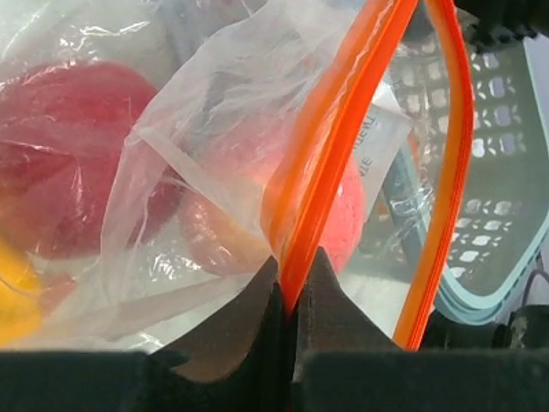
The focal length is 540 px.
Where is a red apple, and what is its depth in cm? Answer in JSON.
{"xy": [47, 138], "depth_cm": 26.5}
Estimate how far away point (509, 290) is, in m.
0.323
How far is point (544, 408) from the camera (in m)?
0.031
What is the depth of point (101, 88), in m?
0.289
